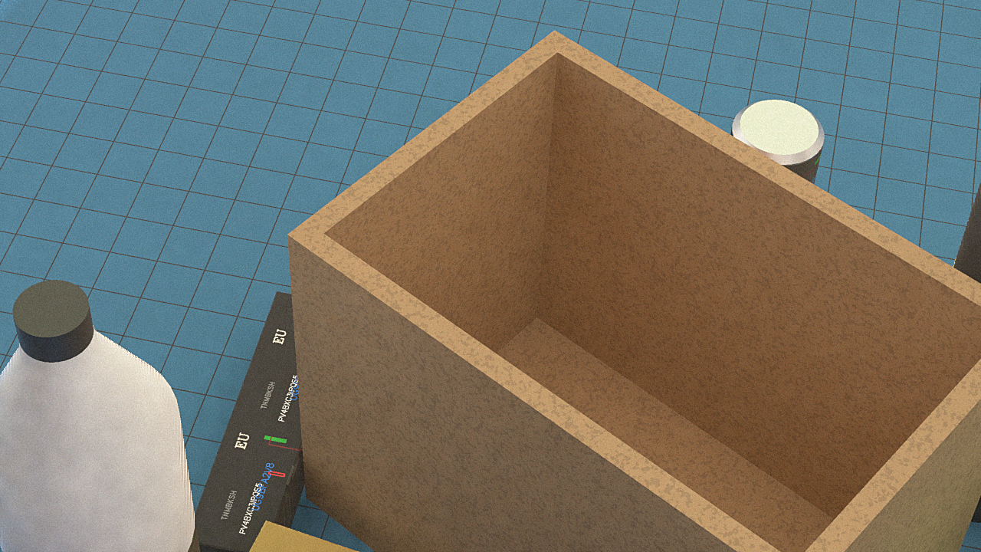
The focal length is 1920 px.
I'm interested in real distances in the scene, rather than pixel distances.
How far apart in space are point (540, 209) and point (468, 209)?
8.1cm

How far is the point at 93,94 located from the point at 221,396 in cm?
27.6

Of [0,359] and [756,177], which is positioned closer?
[756,177]

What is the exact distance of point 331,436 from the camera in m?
1.01

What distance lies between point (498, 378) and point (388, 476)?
0.15 metres

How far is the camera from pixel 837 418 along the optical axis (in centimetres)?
102.7

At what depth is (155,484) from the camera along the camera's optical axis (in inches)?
32.02

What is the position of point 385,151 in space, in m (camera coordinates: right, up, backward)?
(-0.069, 0.082, -1.266)

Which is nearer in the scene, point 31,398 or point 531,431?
point 31,398

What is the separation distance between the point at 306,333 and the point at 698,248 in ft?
0.71

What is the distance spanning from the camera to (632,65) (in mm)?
1329

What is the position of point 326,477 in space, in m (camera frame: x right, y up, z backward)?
(-0.090, -0.110, -1.049)

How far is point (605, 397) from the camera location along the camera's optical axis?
113.3 cm

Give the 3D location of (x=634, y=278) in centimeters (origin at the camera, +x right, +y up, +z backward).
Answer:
(8.1, -0.2, -107.9)

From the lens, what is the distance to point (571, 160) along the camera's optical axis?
1.06 metres

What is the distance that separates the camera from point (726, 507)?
108.4cm

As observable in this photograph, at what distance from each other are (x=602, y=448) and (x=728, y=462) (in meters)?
0.28

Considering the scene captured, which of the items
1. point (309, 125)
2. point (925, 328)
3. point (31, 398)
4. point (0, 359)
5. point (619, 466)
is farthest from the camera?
point (309, 125)

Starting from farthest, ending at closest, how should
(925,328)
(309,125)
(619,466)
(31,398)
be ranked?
(309,125)
(925,328)
(619,466)
(31,398)

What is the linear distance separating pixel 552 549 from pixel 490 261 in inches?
8.45

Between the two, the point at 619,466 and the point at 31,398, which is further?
the point at 619,466

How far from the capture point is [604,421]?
1.12 metres

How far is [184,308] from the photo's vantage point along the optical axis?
1172mm
